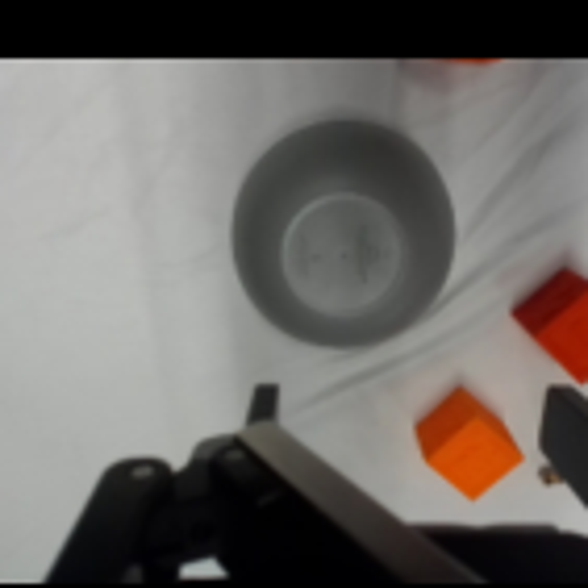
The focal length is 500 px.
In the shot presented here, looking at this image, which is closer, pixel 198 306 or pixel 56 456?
pixel 198 306

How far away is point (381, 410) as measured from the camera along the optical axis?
439 millimetres

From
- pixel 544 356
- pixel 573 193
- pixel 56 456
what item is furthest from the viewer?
pixel 56 456

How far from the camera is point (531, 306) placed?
1.296ft

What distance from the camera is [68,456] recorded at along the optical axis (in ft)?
1.543

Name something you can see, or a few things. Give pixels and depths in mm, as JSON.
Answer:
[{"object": "grey bowl", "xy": [344, 231], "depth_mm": 340}]

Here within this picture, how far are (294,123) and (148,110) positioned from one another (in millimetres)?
109

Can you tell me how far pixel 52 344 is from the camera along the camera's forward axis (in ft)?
1.448

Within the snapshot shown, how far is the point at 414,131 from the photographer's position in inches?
15.00

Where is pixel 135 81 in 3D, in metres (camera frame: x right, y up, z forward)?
(-0.116, 0.155, 0.384)

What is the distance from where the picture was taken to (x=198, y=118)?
38.8 centimetres

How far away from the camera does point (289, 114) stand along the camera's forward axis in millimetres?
383

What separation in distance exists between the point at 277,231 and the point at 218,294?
3.96 inches

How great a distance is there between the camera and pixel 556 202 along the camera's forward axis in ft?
1.269

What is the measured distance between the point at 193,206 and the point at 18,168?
5.41 inches

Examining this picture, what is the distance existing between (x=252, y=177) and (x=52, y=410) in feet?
0.924

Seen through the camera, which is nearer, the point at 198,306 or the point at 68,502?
the point at 198,306

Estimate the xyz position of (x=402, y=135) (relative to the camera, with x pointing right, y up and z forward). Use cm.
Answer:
(8.1, 11.8, 38.2)
